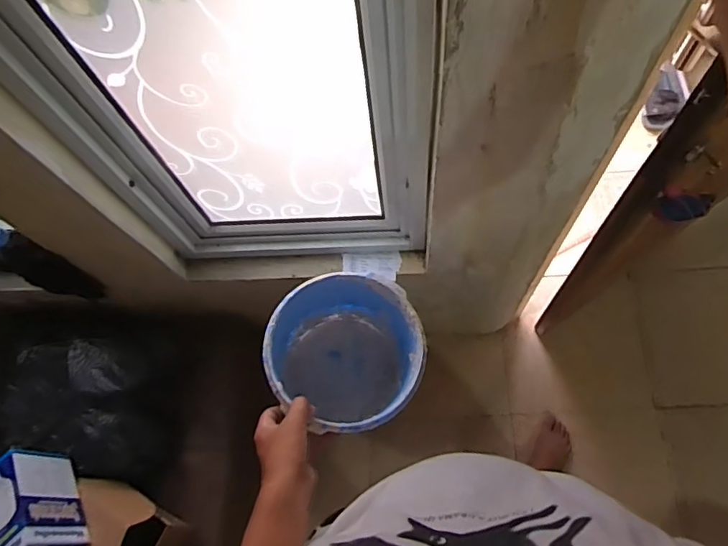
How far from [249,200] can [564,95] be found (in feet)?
2.018

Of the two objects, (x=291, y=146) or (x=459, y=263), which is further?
(x=459, y=263)

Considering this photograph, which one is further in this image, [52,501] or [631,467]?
[631,467]

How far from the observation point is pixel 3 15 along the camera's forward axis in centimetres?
58.8

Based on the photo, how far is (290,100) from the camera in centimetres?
73.7

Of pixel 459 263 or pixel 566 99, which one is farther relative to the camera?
pixel 459 263

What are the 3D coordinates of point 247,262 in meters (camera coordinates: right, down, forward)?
(-0.255, -0.023, 1.170)

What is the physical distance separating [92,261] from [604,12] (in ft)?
3.290

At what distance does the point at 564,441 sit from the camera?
1.445 metres

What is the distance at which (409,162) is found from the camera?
811 mm

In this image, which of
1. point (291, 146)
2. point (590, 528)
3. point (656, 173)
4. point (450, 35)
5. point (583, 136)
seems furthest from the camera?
point (291, 146)

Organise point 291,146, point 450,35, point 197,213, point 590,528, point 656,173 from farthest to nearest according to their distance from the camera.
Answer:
point 197,213 → point 291,146 → point 656,173 → point 450,35 → point 590,528

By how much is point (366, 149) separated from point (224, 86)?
23.9 centimetres

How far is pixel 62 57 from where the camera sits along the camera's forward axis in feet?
2.152

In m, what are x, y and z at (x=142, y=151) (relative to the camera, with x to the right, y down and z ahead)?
(-0.344, -0.190, 0.839)

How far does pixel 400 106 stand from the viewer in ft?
2.259

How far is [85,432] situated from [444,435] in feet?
2.924

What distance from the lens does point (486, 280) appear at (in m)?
1.098

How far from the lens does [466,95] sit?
0.578 m

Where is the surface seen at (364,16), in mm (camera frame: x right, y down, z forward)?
(1, -282, 578)

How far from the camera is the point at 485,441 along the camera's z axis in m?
1.504

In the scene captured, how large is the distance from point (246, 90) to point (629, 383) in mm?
1405

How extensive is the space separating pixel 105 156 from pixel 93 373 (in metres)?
0.578
